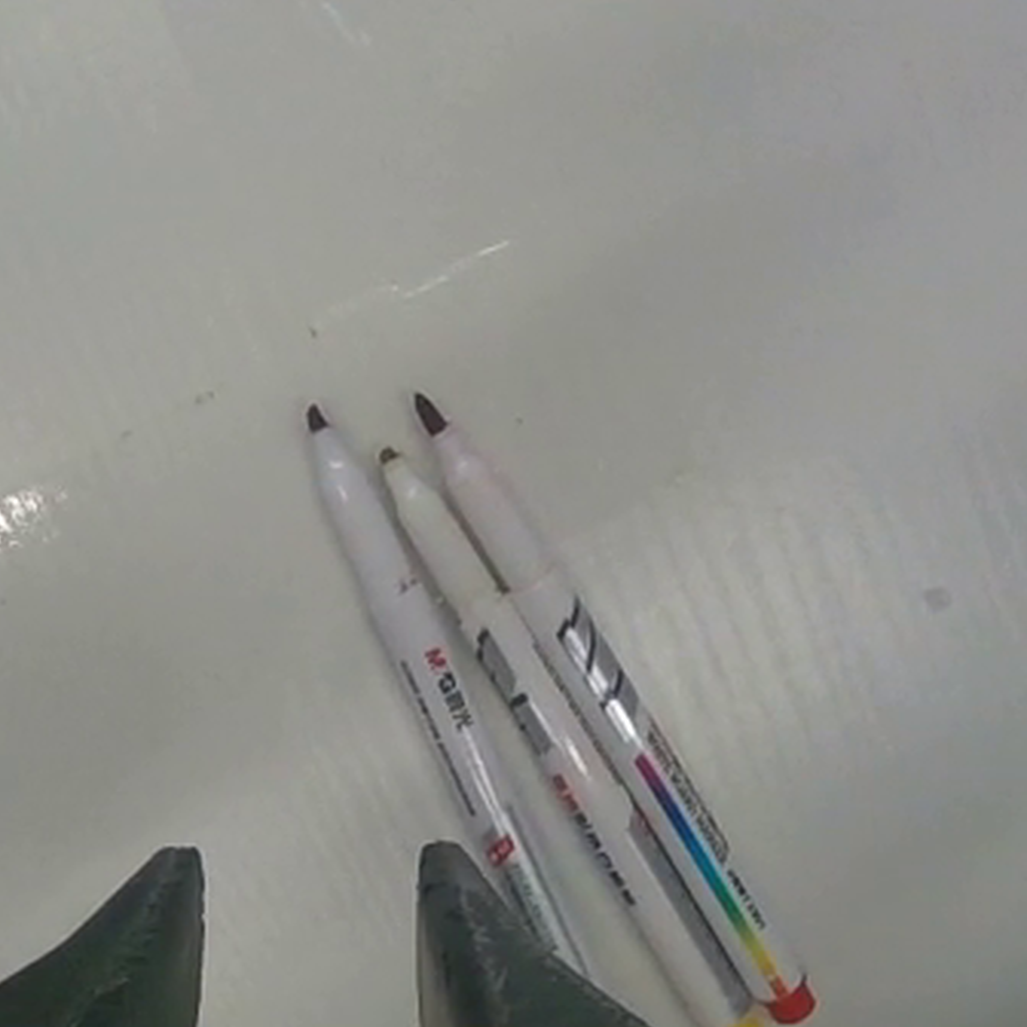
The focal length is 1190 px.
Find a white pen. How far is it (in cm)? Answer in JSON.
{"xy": [643, 756], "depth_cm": 20.6}
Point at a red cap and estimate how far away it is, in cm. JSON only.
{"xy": [799, 1001], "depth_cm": 22.0}
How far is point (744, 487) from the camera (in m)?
0.205
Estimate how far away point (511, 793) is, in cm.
20.8
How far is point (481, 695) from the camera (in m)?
0.206
